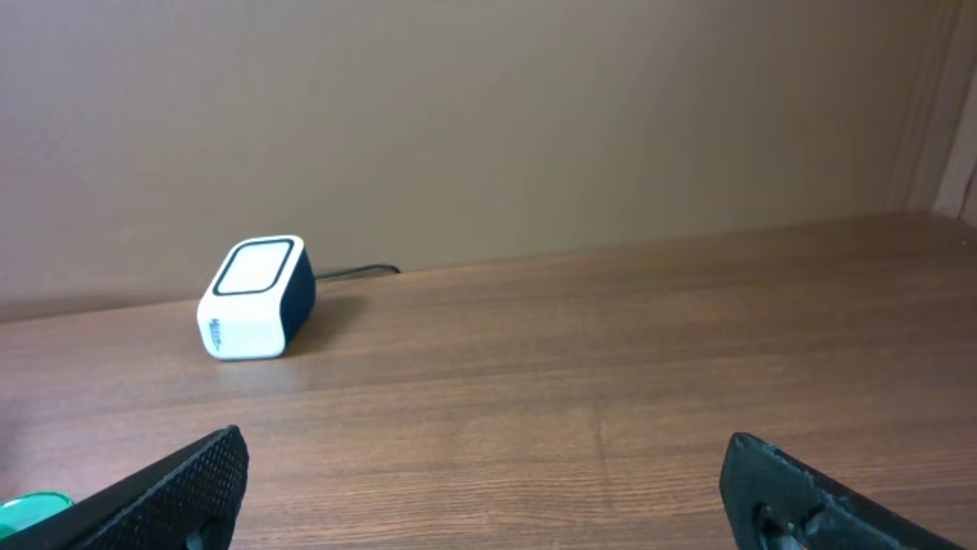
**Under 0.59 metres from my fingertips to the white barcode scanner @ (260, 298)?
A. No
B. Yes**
B.

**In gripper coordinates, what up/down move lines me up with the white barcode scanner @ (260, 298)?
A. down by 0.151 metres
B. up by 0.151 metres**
A.

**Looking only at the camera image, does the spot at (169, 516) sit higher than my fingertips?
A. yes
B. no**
B.

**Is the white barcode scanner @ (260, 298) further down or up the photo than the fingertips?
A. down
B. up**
B.

